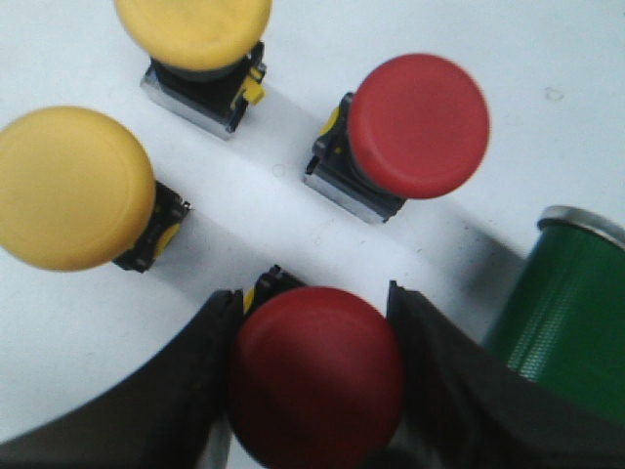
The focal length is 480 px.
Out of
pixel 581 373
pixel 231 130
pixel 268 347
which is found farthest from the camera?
pixel 231 130

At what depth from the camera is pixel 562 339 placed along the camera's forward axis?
0.13 meters

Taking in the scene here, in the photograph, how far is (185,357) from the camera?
86 millimetres

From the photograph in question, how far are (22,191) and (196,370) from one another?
2.41 inches

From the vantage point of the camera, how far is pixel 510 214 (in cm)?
21.0

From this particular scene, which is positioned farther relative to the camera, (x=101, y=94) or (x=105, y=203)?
(x=101, y=94)

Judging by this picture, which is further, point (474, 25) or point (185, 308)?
point (474, 25)

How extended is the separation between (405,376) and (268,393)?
31mm

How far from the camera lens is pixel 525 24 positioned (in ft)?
0.72

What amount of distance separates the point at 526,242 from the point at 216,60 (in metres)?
0.16

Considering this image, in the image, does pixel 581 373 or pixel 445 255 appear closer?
pixel 581 373

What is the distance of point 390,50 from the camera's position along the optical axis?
8.18 inches

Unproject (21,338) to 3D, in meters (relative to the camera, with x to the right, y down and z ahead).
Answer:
(-0.106, 0.046, 0.175)

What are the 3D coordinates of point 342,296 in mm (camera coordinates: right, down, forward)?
(7, 19, 110)

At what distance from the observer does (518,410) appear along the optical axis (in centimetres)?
6.9

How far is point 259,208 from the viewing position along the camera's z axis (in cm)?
19.3

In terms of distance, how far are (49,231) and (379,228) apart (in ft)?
0.41

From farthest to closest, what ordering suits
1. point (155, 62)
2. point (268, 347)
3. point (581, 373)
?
point (155, 62) → point (581, 373) → point (268, 347)

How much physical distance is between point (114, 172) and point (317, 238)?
3.88 inches

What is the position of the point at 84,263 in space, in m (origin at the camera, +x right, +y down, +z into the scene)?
(-0.053, 0.012, 0.111)

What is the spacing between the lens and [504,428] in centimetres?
6.5

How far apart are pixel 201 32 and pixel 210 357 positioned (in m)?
0.08

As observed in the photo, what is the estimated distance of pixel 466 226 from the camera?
0.21 meters
